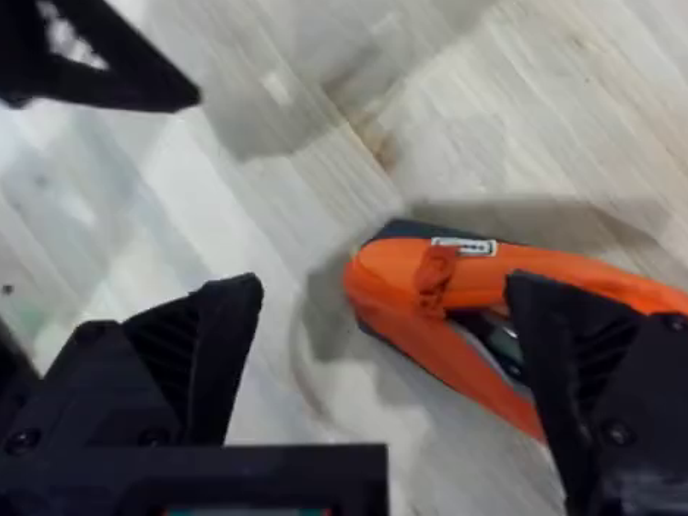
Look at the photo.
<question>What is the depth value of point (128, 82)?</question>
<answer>207 mm</answer>
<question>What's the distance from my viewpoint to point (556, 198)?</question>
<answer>334 mm</answer>
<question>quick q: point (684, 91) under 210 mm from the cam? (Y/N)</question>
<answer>N</answer>
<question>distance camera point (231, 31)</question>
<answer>368 mm</answer>
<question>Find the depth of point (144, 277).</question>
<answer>389 mm</answer>
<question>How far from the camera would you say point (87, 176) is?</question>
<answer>393 mm</answer>
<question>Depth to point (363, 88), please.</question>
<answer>353 mm</answer>
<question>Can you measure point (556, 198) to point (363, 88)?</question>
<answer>145 mm</answer>
